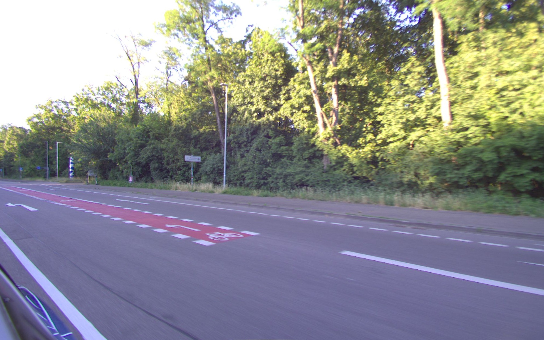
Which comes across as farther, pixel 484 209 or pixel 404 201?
pixel 404 201

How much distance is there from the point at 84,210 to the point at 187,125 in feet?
71.9

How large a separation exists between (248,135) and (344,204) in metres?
11.5

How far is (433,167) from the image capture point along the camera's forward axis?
44.6 feet

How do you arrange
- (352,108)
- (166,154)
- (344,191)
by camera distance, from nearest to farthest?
(344,191) → (352,108) → (166,154)

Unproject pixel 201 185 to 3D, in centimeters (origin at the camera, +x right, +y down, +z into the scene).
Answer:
(-669, 159, 2851)

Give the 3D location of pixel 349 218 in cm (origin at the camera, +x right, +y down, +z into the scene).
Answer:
(327, 190, 1130)

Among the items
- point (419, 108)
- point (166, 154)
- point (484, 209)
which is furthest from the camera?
point (166, 154)

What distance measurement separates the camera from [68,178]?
61276 mm

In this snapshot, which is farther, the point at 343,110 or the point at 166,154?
the point at 166,154

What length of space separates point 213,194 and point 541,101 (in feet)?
63.9

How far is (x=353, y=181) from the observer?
16.3m

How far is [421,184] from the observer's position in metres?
14.6

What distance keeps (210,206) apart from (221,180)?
9.49 metres

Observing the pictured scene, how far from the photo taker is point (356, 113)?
771 inches

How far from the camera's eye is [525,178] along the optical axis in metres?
11.0

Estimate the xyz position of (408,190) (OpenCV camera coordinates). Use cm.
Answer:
(749, 110, 1500)

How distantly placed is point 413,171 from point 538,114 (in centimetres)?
543

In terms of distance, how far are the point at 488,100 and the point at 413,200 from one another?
5.12 m

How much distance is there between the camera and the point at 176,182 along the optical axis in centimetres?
3149

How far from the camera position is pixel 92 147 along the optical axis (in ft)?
126

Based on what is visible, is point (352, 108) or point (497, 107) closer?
point (497, 107)

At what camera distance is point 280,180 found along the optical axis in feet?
64.2
